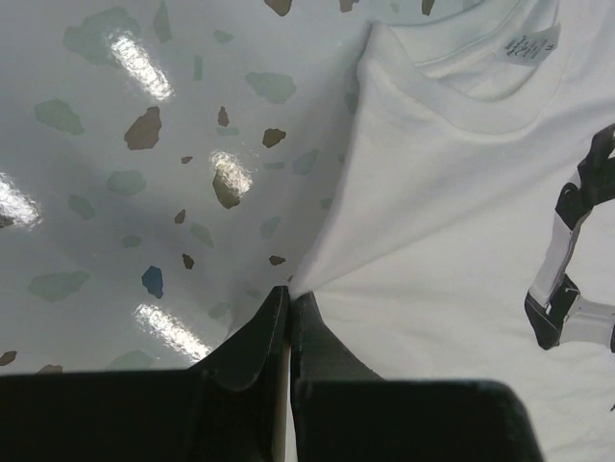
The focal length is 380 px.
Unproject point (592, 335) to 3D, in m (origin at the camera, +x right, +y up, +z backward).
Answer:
(0.262, -0.095, -0.348)

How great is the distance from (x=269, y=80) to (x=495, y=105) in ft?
0.49

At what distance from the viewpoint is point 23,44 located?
137 millimetres

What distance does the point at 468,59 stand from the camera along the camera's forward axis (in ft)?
0.72

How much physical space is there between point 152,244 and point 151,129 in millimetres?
51

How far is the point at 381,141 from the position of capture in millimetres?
209

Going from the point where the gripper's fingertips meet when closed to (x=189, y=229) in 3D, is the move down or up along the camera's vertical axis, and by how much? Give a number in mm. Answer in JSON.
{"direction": "up", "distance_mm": 27}

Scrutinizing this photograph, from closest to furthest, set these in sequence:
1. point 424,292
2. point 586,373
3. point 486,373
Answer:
point 424,292 < point 486,373 < point 586,373

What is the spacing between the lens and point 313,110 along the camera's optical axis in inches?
7.47

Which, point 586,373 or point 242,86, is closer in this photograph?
point 242,86

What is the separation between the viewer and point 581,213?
0.30 metres

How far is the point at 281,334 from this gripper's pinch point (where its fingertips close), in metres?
0.05

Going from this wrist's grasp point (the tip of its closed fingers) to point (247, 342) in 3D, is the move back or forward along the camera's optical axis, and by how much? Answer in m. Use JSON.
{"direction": "back", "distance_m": 0.058}

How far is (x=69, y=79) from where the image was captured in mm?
145

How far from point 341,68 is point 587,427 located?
0.43 metres

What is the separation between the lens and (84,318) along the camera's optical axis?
0.537ft

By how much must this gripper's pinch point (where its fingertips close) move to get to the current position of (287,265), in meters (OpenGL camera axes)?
(-0.006, 0.008, -0.053)

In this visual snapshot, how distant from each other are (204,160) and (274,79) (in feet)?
0.17

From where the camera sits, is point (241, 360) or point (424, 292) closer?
point (241, 360)

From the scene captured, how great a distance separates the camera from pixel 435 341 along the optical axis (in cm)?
26.2

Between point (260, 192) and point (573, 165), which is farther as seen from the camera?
point (573, 165)

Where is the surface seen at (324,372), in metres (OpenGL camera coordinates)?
(0.002, -0.027, -0.072)

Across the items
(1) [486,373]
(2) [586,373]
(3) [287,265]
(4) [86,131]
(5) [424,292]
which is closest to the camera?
(4) [86,131]

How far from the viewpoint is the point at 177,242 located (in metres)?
0.17

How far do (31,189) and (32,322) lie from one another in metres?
0.06

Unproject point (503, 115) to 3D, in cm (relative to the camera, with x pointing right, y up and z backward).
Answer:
(12.2, 7.6, -23.9)

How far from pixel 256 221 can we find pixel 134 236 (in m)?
0.06
